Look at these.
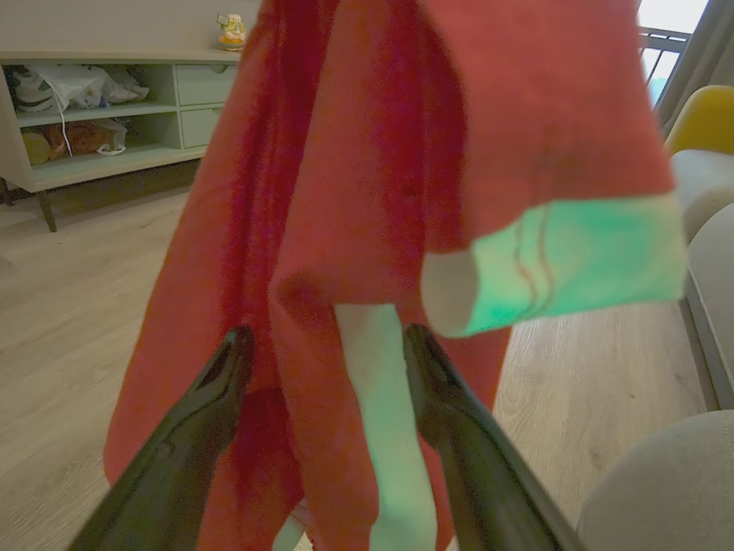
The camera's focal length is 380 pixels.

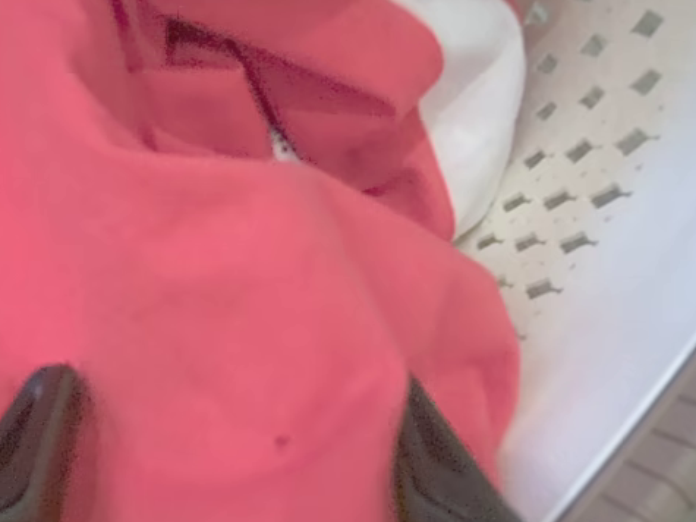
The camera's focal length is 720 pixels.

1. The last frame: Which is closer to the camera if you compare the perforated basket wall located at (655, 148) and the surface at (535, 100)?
The perforated basket wall located at (655, 148)
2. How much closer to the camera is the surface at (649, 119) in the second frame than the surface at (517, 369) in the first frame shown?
76.2 cm
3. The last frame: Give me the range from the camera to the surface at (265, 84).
Approx. 15.8 cm
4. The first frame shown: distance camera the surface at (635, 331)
Approx. 114.9 cm
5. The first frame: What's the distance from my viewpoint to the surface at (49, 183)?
Approx. 108.8 cm
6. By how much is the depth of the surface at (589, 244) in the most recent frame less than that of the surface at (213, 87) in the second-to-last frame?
131.2 cm
